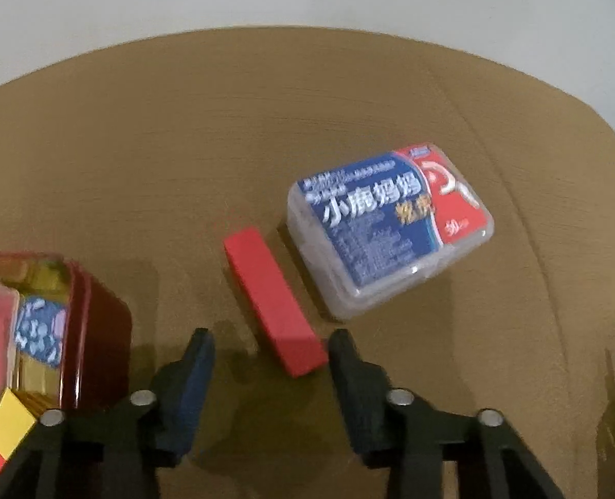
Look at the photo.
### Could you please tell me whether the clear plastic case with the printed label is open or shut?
The clear plastic case is shut.

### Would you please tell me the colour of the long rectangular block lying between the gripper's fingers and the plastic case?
Red

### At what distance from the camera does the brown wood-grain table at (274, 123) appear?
Close to 20.2 centimeters.

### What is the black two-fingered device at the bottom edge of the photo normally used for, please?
Gripping and picking up objects

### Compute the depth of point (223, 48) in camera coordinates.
Depth: 24.8 centimeters.

